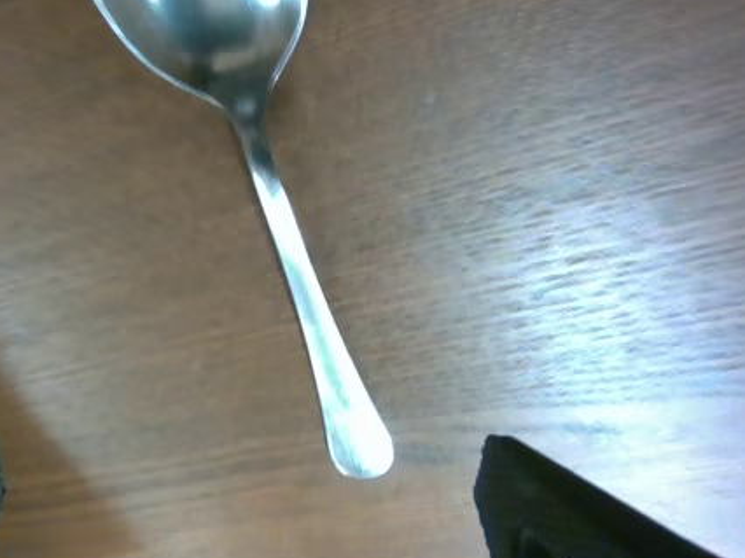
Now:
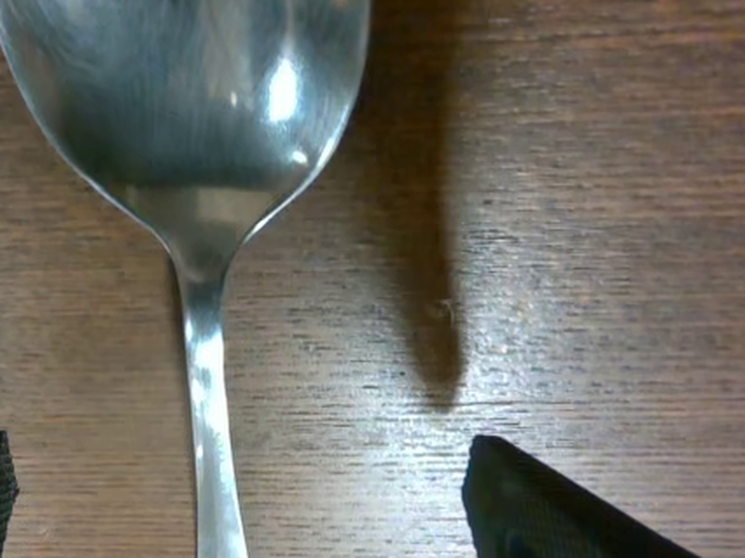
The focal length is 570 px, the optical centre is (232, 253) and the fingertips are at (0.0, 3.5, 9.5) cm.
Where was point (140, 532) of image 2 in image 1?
[266, 353]
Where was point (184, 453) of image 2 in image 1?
[279, 275]
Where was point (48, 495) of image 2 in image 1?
[190, 335]
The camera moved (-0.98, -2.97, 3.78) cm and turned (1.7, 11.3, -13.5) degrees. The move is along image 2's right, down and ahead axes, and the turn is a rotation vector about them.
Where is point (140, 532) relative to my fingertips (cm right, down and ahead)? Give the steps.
Same point in image 1: (266, 353)
Lens distortion: small
With the camera's turn undone = (266, 353) rotated by (-1.7, -11.3, 13.5) degrees = (127, 364)
Parallax in y = 364 - 532 = -168 px
Pixels from centre = 364 - 253 = 111 px
Depth = (focal length * move down - pixels from centre * move ahead) / parallax = (570 * (-2.97) - 111 * 3.78) / (-168) = (-1692.9 - 419.58) / (-168) = -2112.48 / (-168) = 12.6 cm
Right of the camera = (x - centre x) * depth / focal length = (140 - 232) * 12.6 / 570 = -2.0 cm
Down from the camera = (y - centre y) * depth / focal length = (532 - 253) * 12.6 / 570 = 6.2 cm
From the fingertips = (right, down, depth) - fingertips = (-2.0, 6.2, 12.6) - (0.0, 3.5, 9.5) = (-2.0, 2.7, 3.1) cm
If I closed now, would that point be between the fingertips? no
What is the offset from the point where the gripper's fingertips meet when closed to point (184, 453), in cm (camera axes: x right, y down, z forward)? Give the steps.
Same point in image 1: (279, 275)
Lens distortion: small
With the camera's turn undone = (279, 275) rotated by (-1.7, -11.3, 13.5) degrees = (159, 289)
Parallax in y = 289 - 453 = -164 px
Pixels from centre = 289 - 253 = 36 px
Depth = (focal length * move down - pixels from centre * move ahead) / parallax = (570 * (-2.97) - 36 * 3.78) / (-164) = (-1692.9 - 136.08) / (-164) = -1828.98 / (-164) = 11.2 cm
Right of the camera = (x - centre x) * depth / focal length = (184 - 232) * 11.2 / 570 = -0.9 cm
Down from the camera = (y - centre y) * depth / focal length = (453 - 253) * 11.2 / 570 = 3.9 cm
From the fingertips = (right, down, depth) - fingertips = (-0.9, 3.9, 11.2) - (0.0, 3.5, 9.5) = (-0.9, 0.4, 1.7) cm
If I closed now, would that point be between the fingertips? maybe
